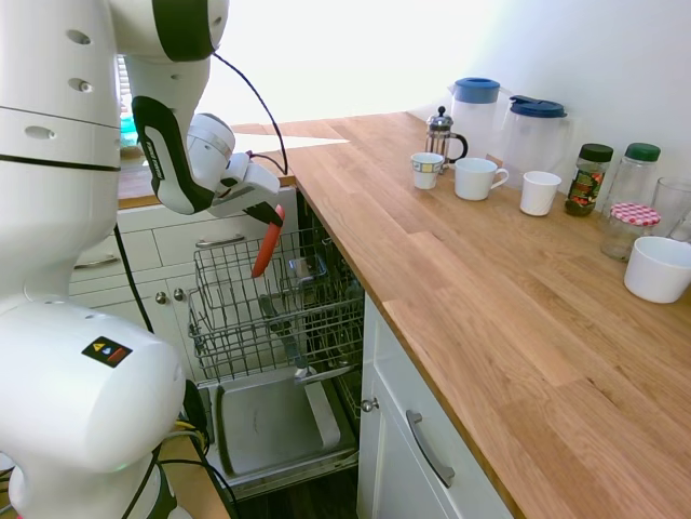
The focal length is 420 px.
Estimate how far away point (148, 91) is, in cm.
51.6
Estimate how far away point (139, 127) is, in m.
0.552
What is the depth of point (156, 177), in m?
0.649
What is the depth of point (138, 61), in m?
0.484
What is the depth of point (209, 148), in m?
0.698
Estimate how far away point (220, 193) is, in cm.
83.2
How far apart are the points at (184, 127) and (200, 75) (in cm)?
7.3
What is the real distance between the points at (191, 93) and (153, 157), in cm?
12.0
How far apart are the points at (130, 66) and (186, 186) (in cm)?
19.1
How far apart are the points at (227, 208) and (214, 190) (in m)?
0.213
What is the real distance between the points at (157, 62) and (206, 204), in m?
0.259
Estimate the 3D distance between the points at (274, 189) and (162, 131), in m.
0.318
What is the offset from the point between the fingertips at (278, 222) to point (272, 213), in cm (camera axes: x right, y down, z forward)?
-0.8, -1.7, -2.9
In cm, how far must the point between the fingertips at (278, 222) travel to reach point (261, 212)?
6.1
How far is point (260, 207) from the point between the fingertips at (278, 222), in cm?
7.8
